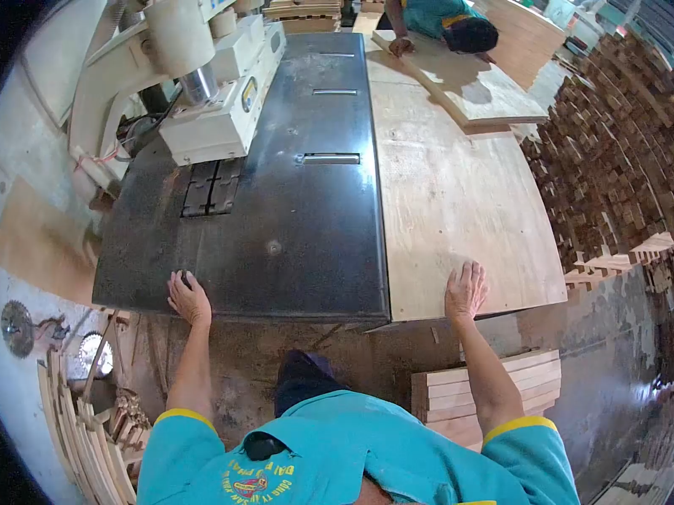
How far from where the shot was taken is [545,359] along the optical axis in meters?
0.92

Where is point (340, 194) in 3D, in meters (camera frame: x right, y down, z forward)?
(0.009, -0.152, 0.668)

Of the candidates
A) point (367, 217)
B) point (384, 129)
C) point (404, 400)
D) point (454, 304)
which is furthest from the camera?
point (404, 400)

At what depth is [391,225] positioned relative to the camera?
0.64 metres

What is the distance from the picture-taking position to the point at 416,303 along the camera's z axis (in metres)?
0.57

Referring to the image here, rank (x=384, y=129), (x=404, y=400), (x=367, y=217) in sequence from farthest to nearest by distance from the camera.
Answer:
(x=404, y=400) → (x=384, y=129) → (x=367, y=217)

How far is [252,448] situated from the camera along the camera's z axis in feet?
0.71

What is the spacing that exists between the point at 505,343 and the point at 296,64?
188.5 centimetres

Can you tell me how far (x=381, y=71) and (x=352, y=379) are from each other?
1.45 meters

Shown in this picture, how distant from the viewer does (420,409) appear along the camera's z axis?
3.108 feet

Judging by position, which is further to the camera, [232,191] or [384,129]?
[384,129]

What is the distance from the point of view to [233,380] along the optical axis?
3.966ft

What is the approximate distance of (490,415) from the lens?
0.28 m

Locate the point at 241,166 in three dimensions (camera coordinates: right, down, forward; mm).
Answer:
(-289, -254, 705)

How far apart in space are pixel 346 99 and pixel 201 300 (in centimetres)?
78.9

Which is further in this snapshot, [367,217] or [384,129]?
[384,129]

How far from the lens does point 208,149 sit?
1.974ft

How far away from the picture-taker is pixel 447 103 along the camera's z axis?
2.569 ft

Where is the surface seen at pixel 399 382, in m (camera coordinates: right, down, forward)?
(0.311, 0.671, 1.189)

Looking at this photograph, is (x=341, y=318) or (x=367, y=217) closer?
(x=341, y=318)

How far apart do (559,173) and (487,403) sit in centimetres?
128.1

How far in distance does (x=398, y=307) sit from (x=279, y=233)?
0.34 m

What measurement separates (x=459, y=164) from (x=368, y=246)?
16.35 inches
